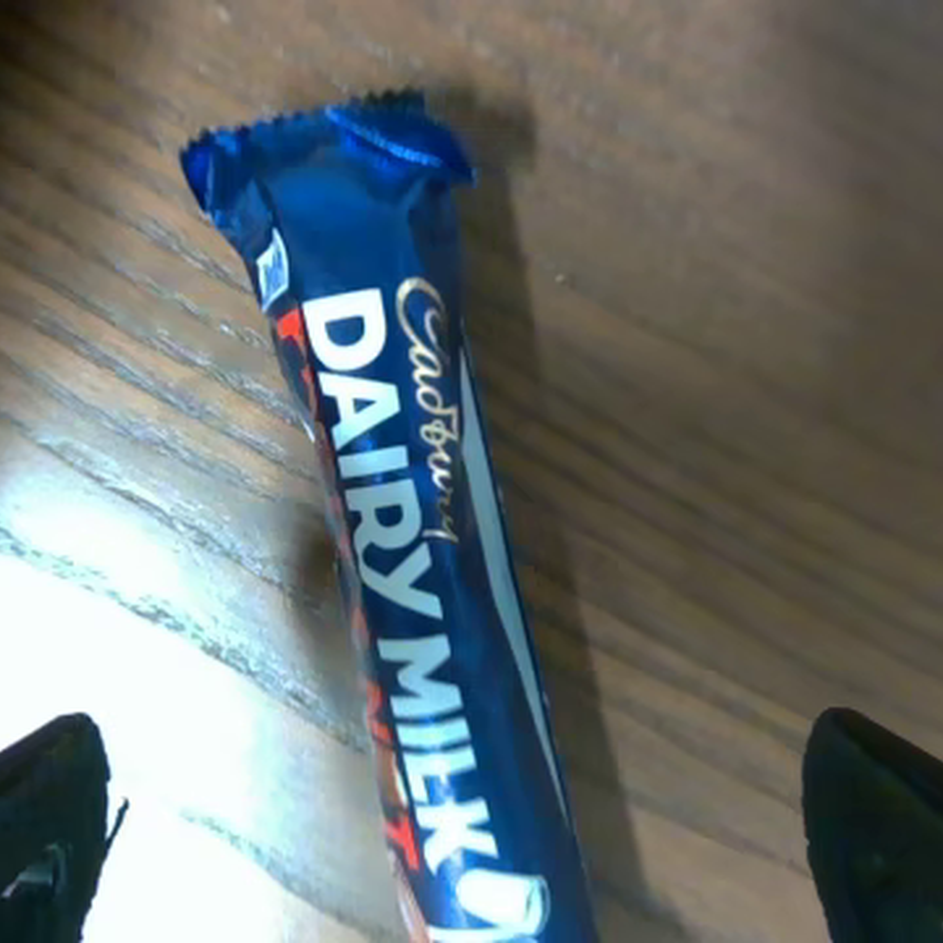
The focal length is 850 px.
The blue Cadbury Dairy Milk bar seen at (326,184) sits 7.2 centimetres from the gripper's fingertips.
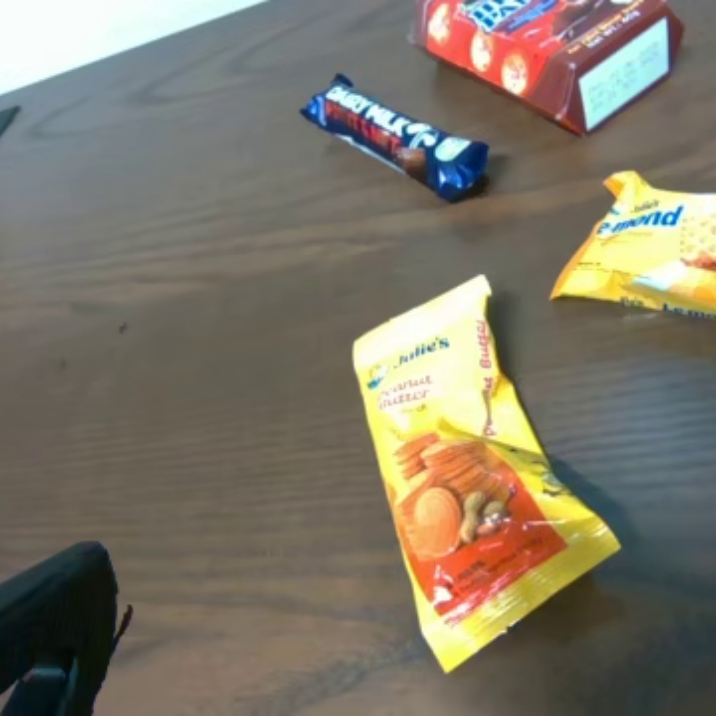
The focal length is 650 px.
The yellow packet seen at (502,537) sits 10.3 centimetres from the gripper's fingertips.
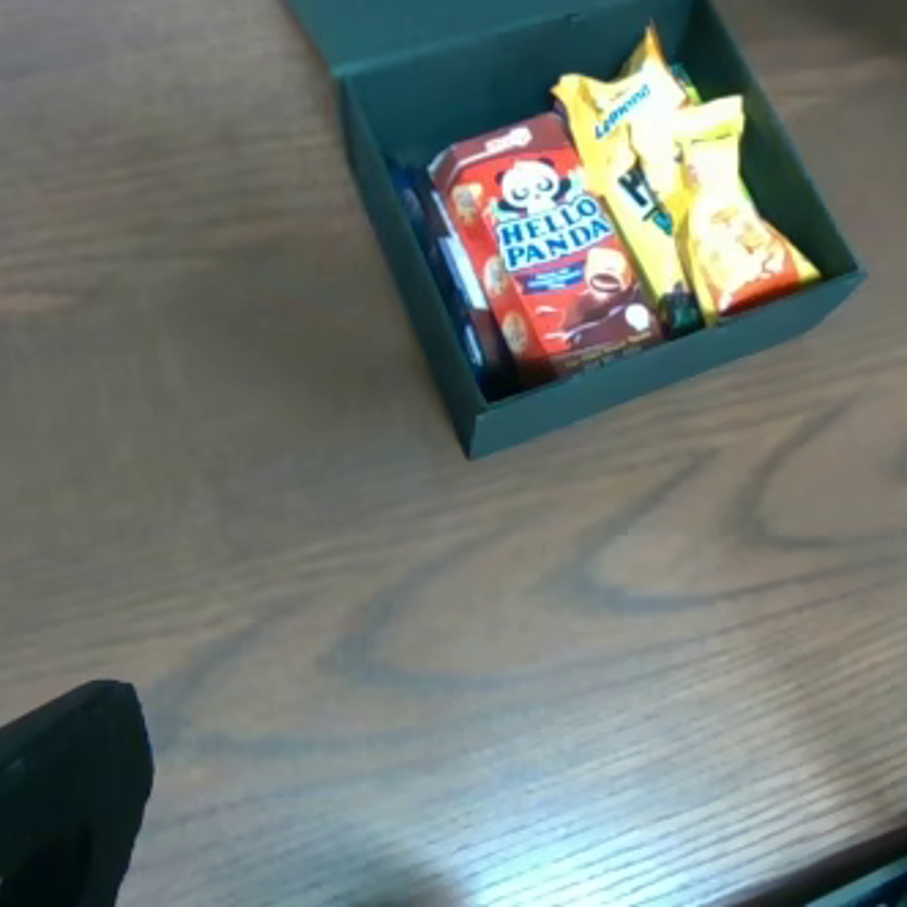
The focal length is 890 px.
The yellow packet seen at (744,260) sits 37.1 centimetres from the gripper's fingertips.
